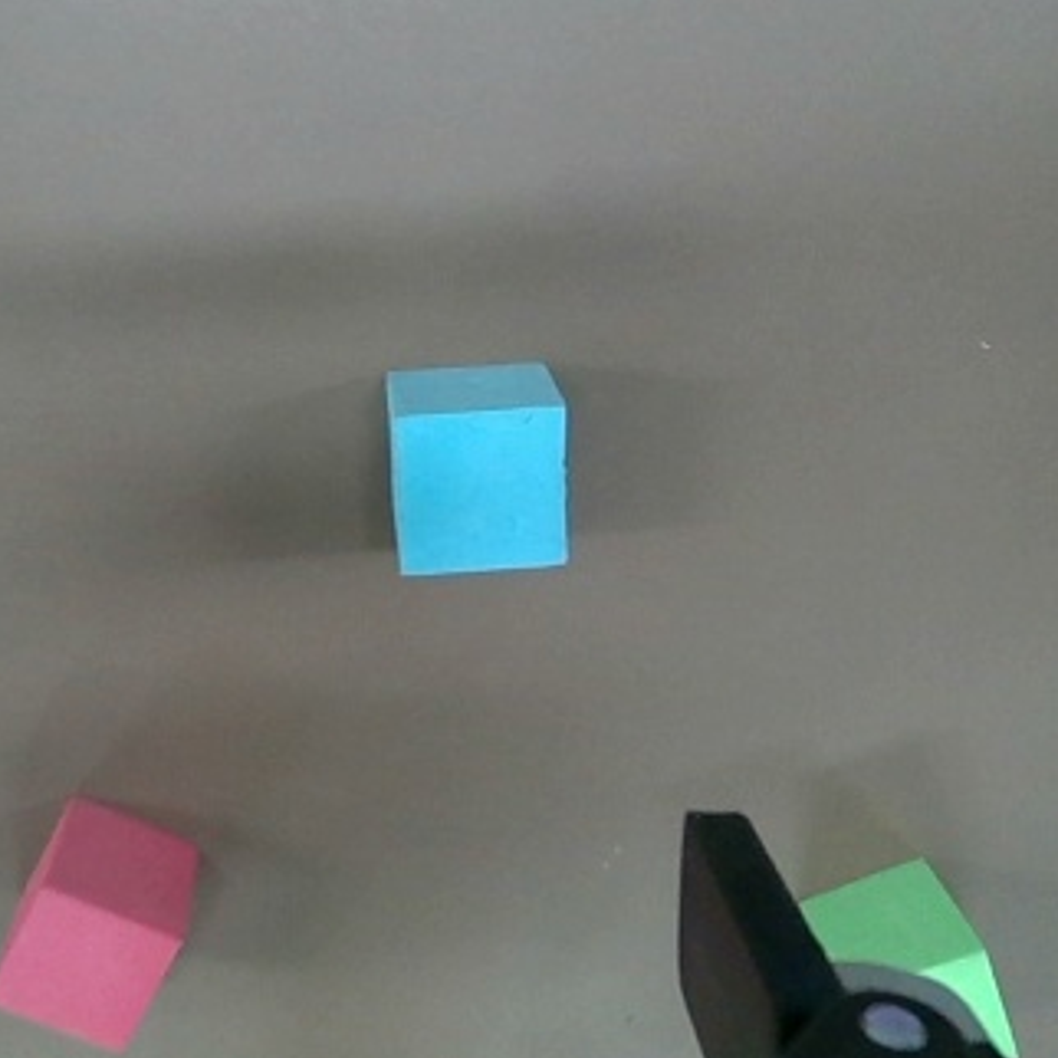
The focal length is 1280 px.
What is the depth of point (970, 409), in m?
0.51
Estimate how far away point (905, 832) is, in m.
0.56
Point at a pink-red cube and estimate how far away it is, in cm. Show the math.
Location: (100, 928)
Opposite edges: (24, 895), (177, 956)
Apparent size = sqrt((177 - 24)^2 + (956 - 895)^2) = 165 px
Real size: about 6.3 cm
Distance = focal length * real size / apparent size = 1280 * 6.3 / 165 = 48.9 cm
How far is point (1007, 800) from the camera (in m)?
0.56
